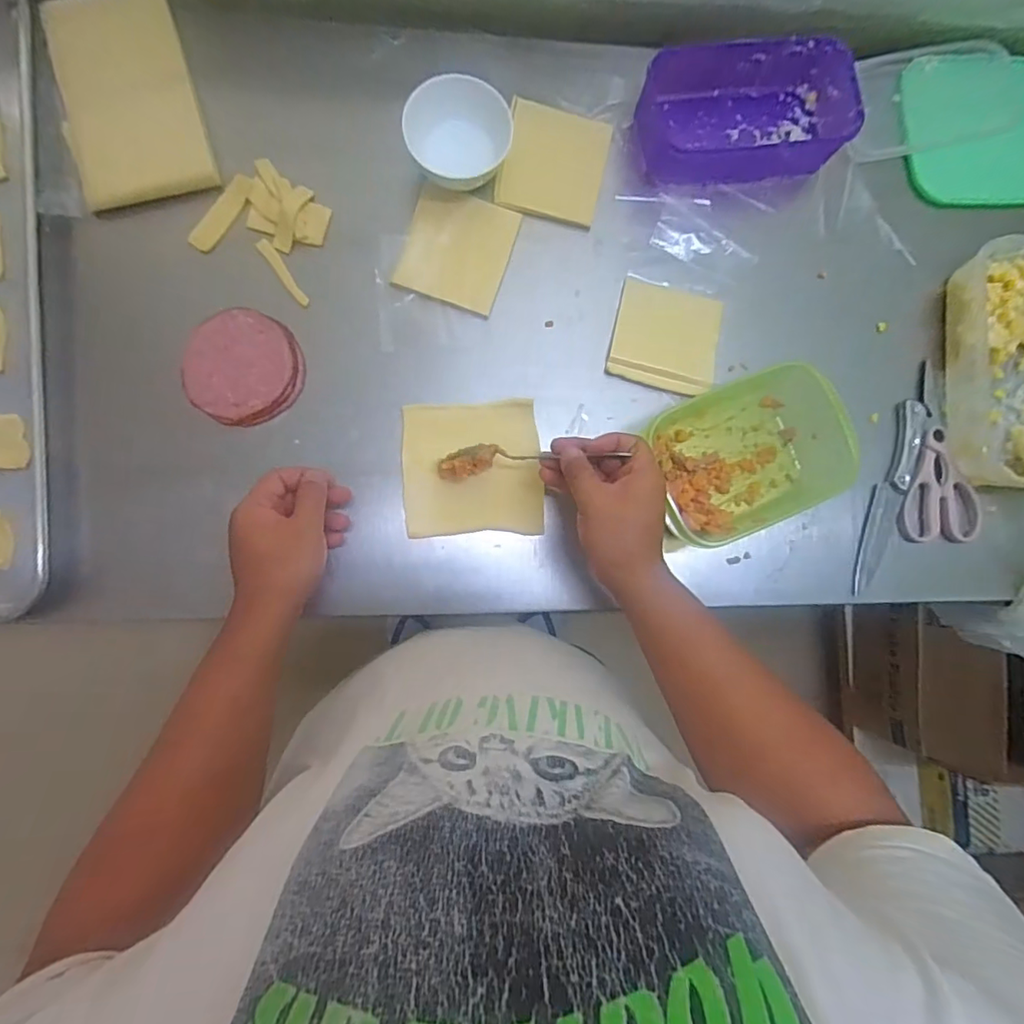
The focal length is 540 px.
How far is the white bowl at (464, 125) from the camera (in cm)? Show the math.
Opposite edges: (457, 73), (457, 191)
Actual size: about 11.2 cm
Size in the image = 191 - 73 = 118 px
Distance = focal length * actual size / size in the image = 540 * 11.2 / 118 = 51.3 cm
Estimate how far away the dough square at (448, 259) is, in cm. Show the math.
Opposite edges: (475, 195), (438, 300)
Actual size: about 10.9 cm
Size in the image = sqrt((475 - 438)^2 + (300 - 195)^2) = 111 px
Distance = focal length * actual size / size in the image = 540 * 10.9 / 111 = 53.0 cm
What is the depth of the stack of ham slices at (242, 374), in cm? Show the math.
Opposite edges: (181, 367), (305, 367)
Actual size: about 11.5 cm
Size in the image = 305 - 181 = 124 px
Distance = focal length * actual size / size in the image = 540 * 11.5 / 124 = 50.1 cm
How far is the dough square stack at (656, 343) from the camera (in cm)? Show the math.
Opposite edges: (613, 328), (716, 355)
Actual size: about 10.8 cm
Size in the image = sqrt((716 - 613)^2 + (355 - 328)^2) = 106 px
Distance = focal length * actual size / size in the image = 540 * 10.8 / 106 = 55.0 cm
